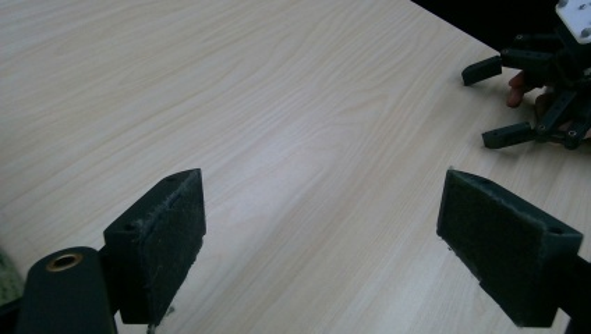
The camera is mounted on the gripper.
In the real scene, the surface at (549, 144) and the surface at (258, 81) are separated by 0.332m, point to point.
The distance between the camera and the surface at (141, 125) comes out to 0.255m.
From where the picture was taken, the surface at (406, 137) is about 0.303m away.
